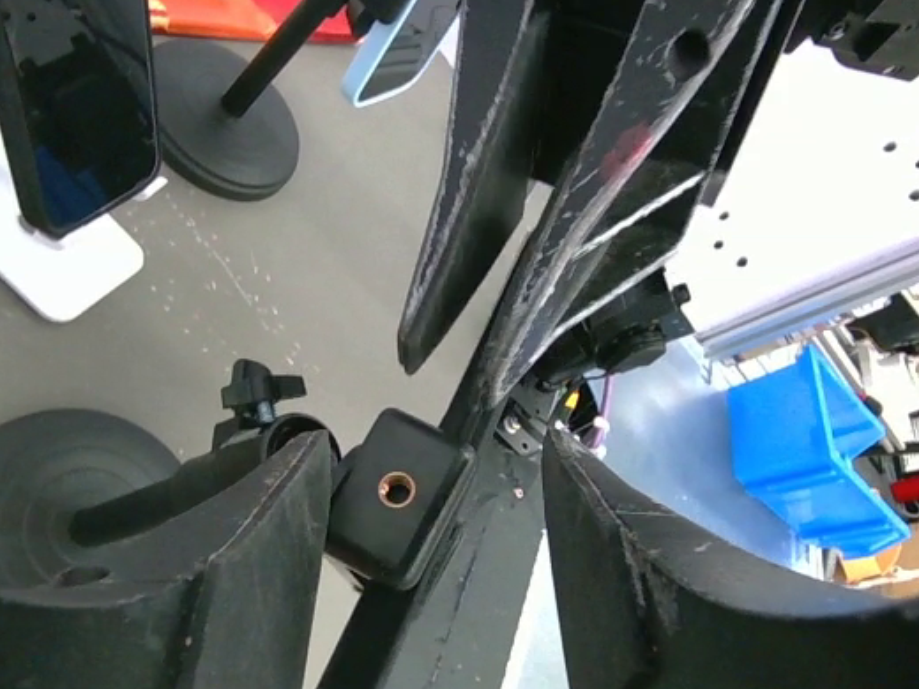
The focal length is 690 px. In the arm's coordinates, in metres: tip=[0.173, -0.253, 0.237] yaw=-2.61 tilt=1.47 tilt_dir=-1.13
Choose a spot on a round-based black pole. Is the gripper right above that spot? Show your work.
Round-based black pole: at (23, 492)
Where the gripper would land: (434, 448)
Gap right in the image: about -0.043 m
Gap up in the image: about 0.041 m, ignoring height (the point only appears below the landing spot because of the viewpoint)
Image right, in the arm's axes = (cos(yaw), sin(yaw)) = (cos(-2.61), sin(-2.61)) = (-0.862, -0.507)
Image up, in the arm's axes = (-sin(yaw), cos(yaw)) = (0.507, -0.862)
Move = gap right * image right + gap up * image up = -0.043 * (-0.862, -0.507) + 0.041 * (0.507, -0.862) = (0.058, -0.014) m
Target = tip + move = (0.173, -0.253) + (0.058, -0.014) = (0.231, -0.267) m
Length of the move = sqrt(0.058^2 + (-0.014)^2) = 0.060 m
Lined up (within 0.02 m)? 0.060 >= 0.02, so no
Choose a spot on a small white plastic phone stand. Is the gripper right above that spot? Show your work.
Small white plastic phone stand: at (23, 260)
Where the gripper would land: (434, 448)
Gap right in the image: about -0.075 m
Gap up in the image: about 0.147 m
Image right, in the arm's axes = (cos(yaw), sin(yaw)) = (cos(-2.61), sin(-2.61)) = (-0.862, -0.507)
Image up, in the arm's axes = (-sin(yaw), cos(yaw)) = (0.507, -0.862)
Move = gap right * image right + gap up * image up = -0.075 * (-0.862, -0.507) + 0.147 * (0.507, -0.862) = (0.139, -0.089) m
Target = tip + move = (0.173, -0.253) + (0.139, -0.089) = (0.312, -0.342) m
Length of the move = sqrt(0.139^2 + (-0.089)^2) = 0.165 m
Lined up (within 0.02 m)? 0.165 >= 0.02, so no
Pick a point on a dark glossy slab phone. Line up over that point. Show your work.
Dark glossy slab phone: at (76, 78)
Where the gripper would land: (434, 448)
Gap right in the image: about -0.087 m
Gap up in the image: about 0.166 m
Image right, in the arm's axes = (cos(yaw), sin(yaw)) = (cos(-2.61), sin(-2.61)) = (-0.862, -0.507)
Image up, in the arm's axes = (-sin(yaw), cos(yaw)) = (0.507, -0.862)
Move = gap right * image right + gap up * image up = -0.087 * (-0.862, -0.507) + 0.166 * (0.507, -0.862) = (0.159, -0.099) m
Target = tip + move = (0.173, -0.253) + (0.159, -0.099) = (0.332, -0.352) m
Length of the move = sqrt(0.159^2 + (-0.099)^2) = 0.187 m
Lined up before moving (within 0.02 m)? 0.187 >= 0.02, so no
